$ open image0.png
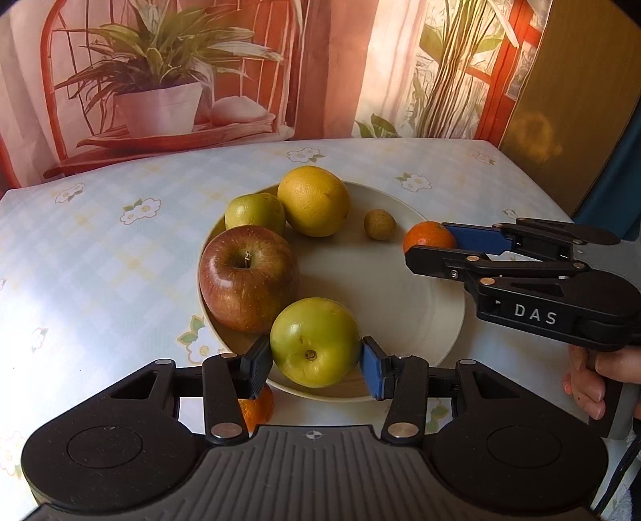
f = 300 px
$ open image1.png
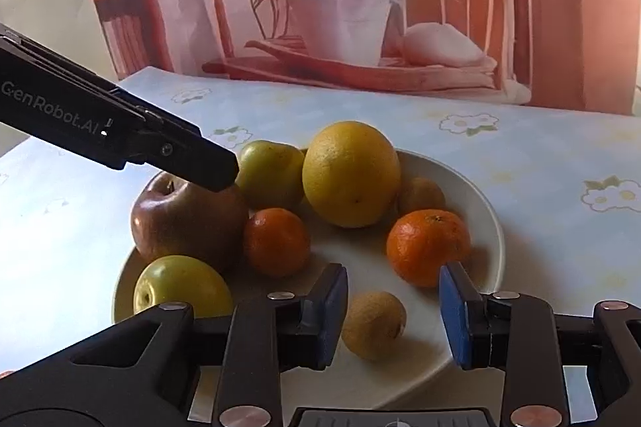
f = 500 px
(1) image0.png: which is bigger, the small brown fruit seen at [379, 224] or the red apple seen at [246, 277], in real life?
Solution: The red apple.
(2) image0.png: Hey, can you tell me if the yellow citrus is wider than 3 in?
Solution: No.
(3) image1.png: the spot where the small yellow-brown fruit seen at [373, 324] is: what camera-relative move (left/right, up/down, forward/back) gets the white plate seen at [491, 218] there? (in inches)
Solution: Left by 2.3 in, then down by 1.5 in, then back by 1.9 in.
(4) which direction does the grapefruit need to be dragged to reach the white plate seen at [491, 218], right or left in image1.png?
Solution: Right.
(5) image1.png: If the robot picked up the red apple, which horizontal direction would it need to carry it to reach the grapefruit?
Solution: Right.
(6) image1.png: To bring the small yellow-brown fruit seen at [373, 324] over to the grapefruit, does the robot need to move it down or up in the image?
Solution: Up.
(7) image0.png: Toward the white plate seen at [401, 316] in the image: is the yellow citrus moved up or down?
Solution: Down.
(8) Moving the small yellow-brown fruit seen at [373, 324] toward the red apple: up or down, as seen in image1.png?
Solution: Up.
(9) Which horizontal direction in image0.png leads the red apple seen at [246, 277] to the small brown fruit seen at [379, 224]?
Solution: Right.
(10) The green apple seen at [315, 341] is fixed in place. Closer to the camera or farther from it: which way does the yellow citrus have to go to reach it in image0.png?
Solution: Closer.
